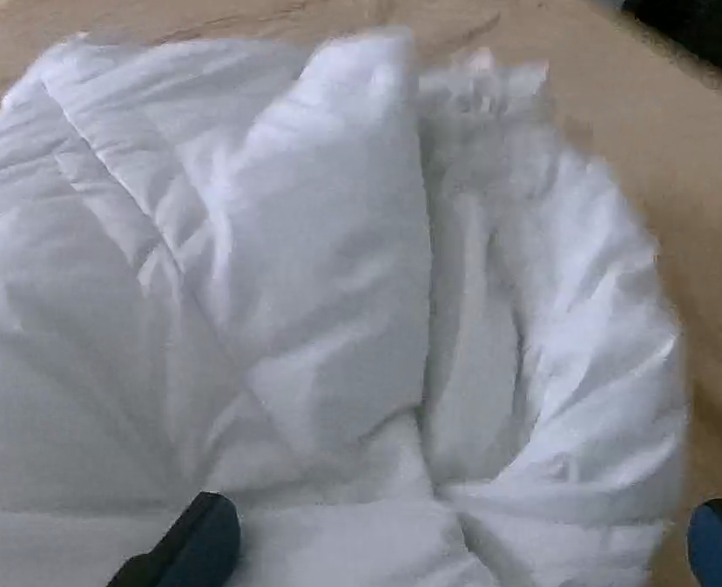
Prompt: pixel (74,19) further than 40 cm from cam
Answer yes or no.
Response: Yes.

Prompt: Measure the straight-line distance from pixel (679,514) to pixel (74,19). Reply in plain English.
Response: approx 112.1 cm

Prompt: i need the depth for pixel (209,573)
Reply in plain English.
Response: I'd estimate 9.3 cm.

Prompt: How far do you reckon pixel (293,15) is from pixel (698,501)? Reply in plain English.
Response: Somewhere around 74.2 cm.

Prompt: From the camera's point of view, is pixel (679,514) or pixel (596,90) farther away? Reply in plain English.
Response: Pixel (596,90) is deeper.

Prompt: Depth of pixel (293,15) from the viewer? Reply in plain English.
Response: The depth is 68.8 cm.

